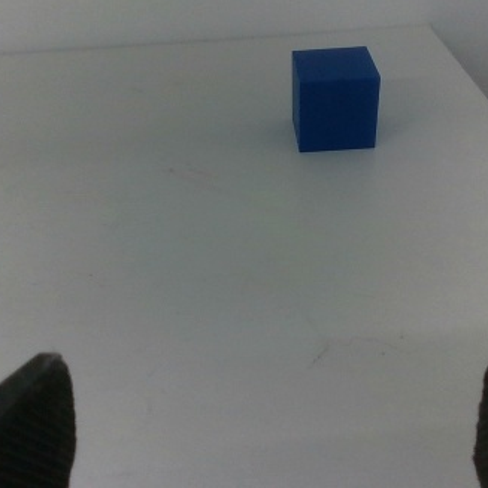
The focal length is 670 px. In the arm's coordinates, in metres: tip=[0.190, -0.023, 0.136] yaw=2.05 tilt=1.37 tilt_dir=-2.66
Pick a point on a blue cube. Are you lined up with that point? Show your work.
Blue cube: at (336, 78)
Where the gripper would land if it went straight down: below the image
Offset right in the image ≈ 0.052 m
Offset up in the image ≈ 0.323 m
Image right, in the arm's axes = (cos(yaw), sin(yaw)) = (cos(2.05), sin(2.05)) = (-0.461, 0.887)
Image up, in the arm's axes = (-sin(yaw), cos(yaw)) = (-0.887, -0.461)
Move = offset right × image right + offset up × image up = 0.052 × (-0.461, 0.887) + 0.323 × (-0.887, -0.461) = (-0.310, -0.103) m
Goal = tip + move = (0.190, -0.023) + (-0.310, -0.103) = (-0.120, -0.126) m
Distance to move = √((-0.310)² + (-0.103)²) = 0.327 m
Lined up (within 0.02 m)? 0.327 ≥ 0.02, so no
